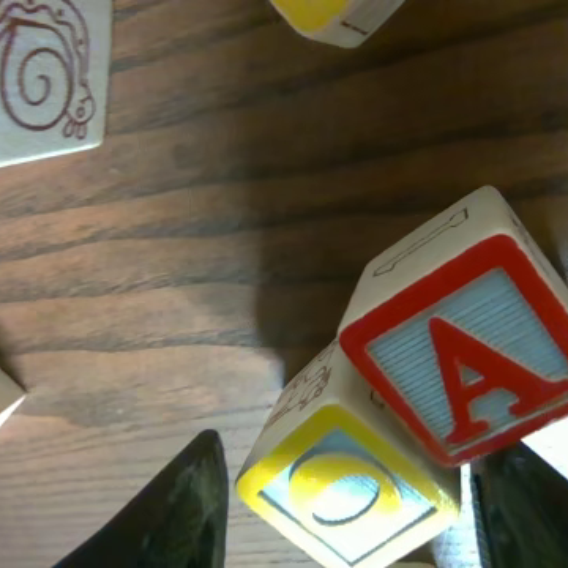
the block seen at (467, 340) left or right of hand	right
